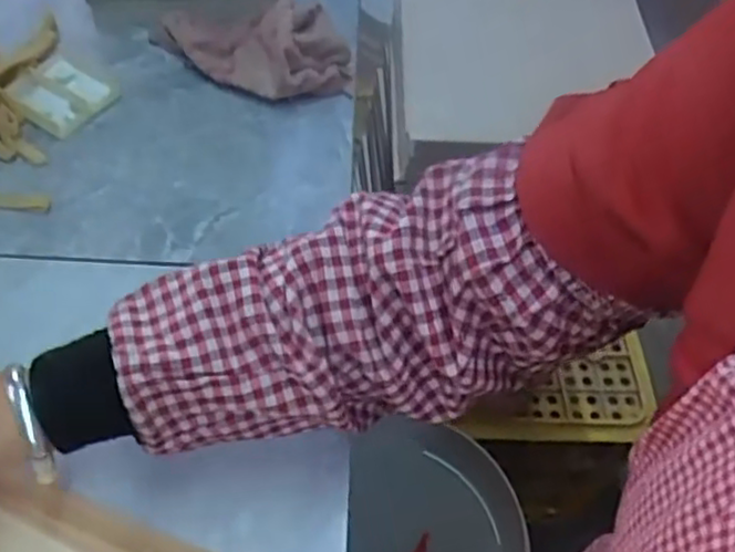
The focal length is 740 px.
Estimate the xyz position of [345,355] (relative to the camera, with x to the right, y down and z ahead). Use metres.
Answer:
(-0.010, 0.037, 0.343)

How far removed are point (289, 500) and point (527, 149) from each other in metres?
0.23

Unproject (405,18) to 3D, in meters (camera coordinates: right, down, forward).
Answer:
(0.029, -0.197, 0.571)

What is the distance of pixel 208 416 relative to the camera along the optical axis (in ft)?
1.14

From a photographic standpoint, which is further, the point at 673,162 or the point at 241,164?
the point at 241,164

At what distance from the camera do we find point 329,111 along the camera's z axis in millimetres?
598

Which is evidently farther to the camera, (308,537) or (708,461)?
(308,537)

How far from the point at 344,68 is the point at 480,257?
1.150 feet

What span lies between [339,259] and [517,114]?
274 mm

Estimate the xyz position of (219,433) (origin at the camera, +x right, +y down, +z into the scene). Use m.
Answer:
(-0.072, 0.077, 0.357)

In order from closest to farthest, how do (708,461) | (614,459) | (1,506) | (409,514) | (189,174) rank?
(708,461) < (1,506) < (189,174) < (409,514) < (614,459)

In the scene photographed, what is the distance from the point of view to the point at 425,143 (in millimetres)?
513

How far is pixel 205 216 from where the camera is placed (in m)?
0.52

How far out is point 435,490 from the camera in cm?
78.6

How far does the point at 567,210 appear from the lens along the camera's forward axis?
0.911 ft

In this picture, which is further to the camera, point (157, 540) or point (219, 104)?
point (219, 104)

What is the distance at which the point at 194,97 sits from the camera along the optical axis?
0.60 metres

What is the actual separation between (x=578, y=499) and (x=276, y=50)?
0.77 m

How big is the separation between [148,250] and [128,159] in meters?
0.09

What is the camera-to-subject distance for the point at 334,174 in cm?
55.5

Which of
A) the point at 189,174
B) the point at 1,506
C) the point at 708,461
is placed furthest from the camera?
the point at 189,174

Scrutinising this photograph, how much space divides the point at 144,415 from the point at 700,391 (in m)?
0.23

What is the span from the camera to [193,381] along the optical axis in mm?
333
